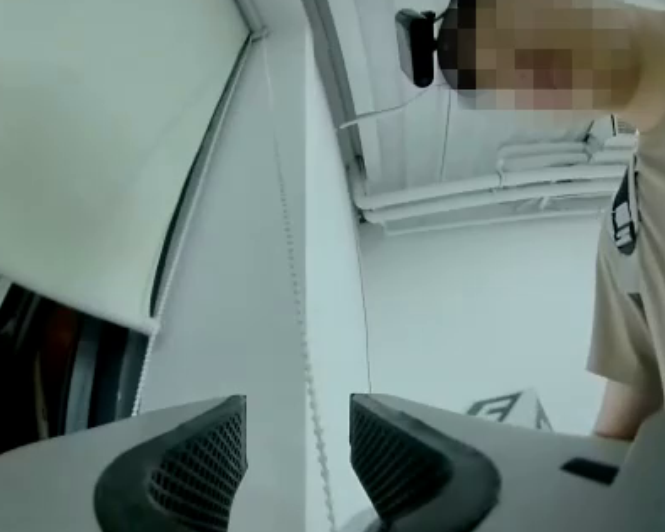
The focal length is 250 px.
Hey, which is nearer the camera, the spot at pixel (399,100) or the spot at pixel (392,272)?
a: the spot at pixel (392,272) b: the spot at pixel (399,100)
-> b
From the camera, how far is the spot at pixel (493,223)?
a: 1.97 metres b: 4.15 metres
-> a
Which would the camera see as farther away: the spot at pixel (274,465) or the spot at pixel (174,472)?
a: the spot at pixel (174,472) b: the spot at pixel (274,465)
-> b
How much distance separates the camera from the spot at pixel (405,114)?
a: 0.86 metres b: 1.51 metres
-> b
